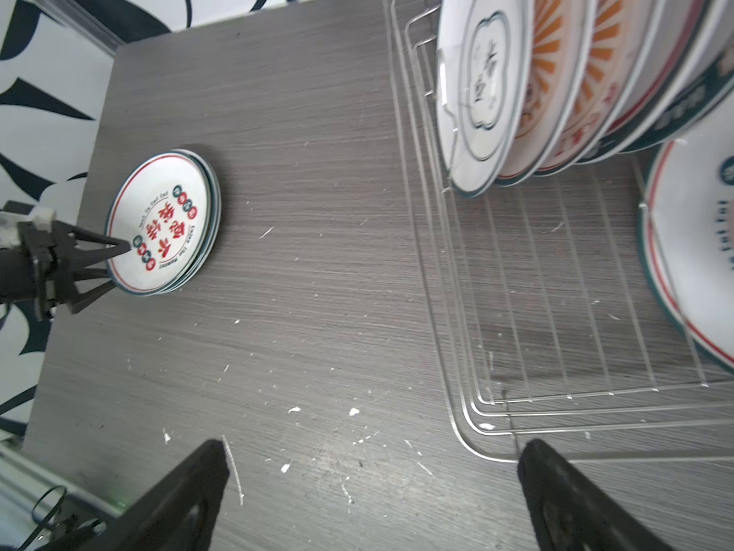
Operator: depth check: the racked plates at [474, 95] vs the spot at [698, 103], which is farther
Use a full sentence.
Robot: Seen from the camera, of the racked plates at [474, 95] and the spot at [698, 103] the further one is the racked plates at [474, 95].
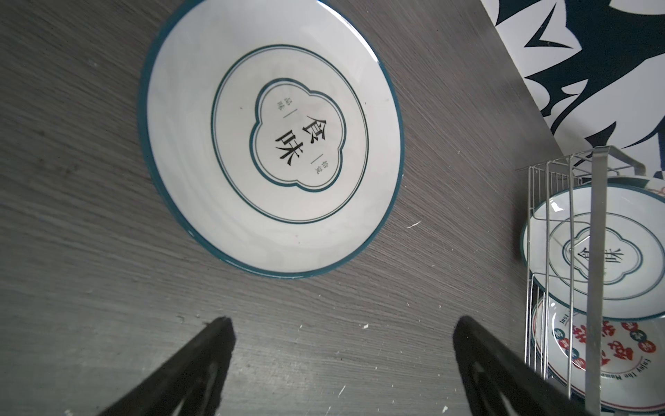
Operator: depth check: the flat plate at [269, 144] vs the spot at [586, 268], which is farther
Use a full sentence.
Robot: Seen from the camera, of the flat plate at [269, 144] and the spot at [586, 268] the further one is the spot at [586, 268].
